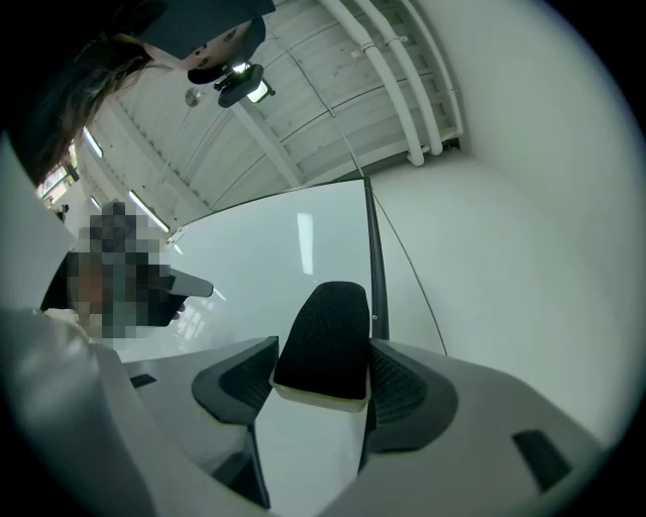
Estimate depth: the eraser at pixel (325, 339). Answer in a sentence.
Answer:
Relative to the camera, the eraser at pixel (325, 339) sits at a depth of 101 millimeters.
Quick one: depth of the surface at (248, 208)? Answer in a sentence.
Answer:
In this image, the depth of the surface at (248, 208) is roughly 573 millimeters.
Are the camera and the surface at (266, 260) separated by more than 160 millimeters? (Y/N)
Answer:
Y
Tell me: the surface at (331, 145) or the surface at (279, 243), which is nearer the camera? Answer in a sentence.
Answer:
Of the surface at (331, 145) and the surface at (279, 243), the one in front from the camera's view is the surface at (279, 243).
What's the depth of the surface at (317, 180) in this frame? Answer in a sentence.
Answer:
The surface at (317, 180) lies at roughly 1468 millimeters from the camera.
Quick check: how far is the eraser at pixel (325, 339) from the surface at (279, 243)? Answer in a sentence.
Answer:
In the real scene, the eraser at pixel (325, 339) and the surface at (279, 243) are separated by 297 millimeters, point to point.
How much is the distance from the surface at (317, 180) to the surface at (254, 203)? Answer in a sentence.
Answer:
The real-world distance between the surface at (317, 180) and the surface at (254, 203) is approximately 1083 millimeters.
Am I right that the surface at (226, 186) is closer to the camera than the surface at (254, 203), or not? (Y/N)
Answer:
N
